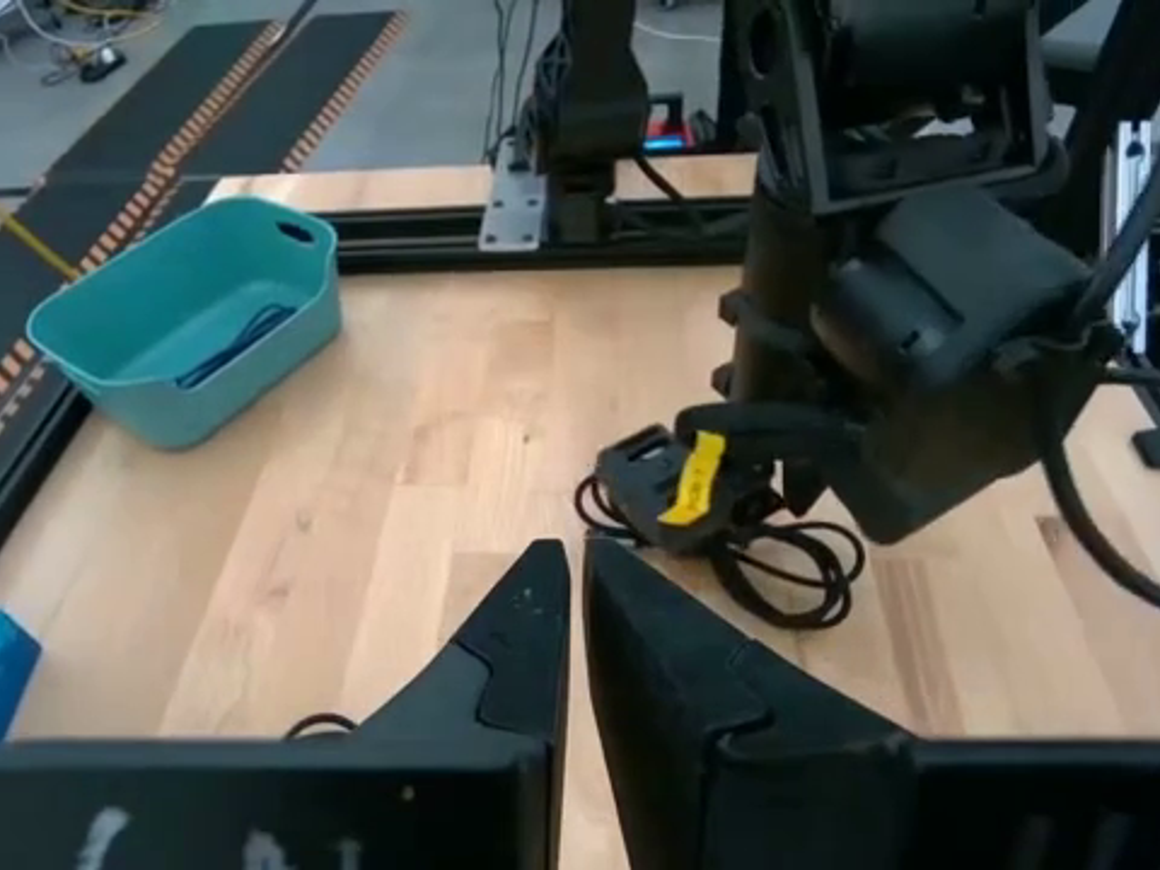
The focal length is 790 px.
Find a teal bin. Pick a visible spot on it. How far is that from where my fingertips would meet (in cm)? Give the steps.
Where the fingertips would meet: at (572, 579), depth ≈ 11.0 cm
Teal bin: at (184, 327), depth ≈ 63.3 cm
Forward = object depth - fingertip depth = 63.3 - 11.0 = 52.3 cm
Right of the fingertips ≈ -26.5 cm
Down from the fingertips ≈ -11.2 cm
Total distance = √(forward² + right² + down²) = √(52.3² + (-26.5)² + (-11.2)²) = 59.7 cm
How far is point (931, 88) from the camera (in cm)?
23.2
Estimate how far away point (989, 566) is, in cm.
41.7
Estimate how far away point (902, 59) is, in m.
0.22
